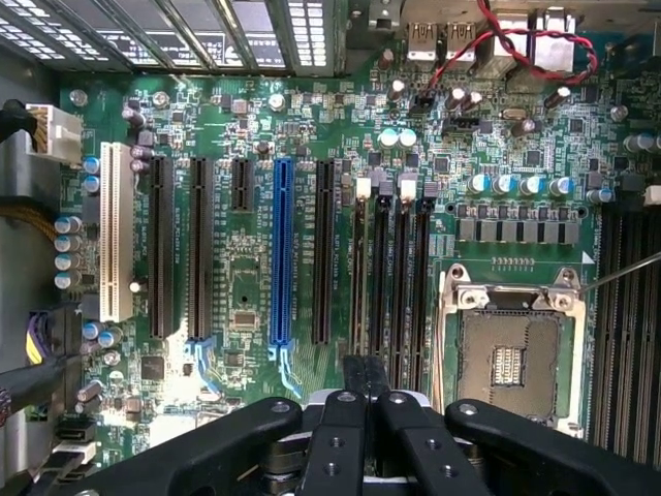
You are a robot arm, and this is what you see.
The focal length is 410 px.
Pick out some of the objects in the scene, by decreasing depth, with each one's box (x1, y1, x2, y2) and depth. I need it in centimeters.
- green computer motherboard: [61, 63, 658, 466], 20.0 cm
- white power connector: [26, 104, 83, 168], 18.3 cm

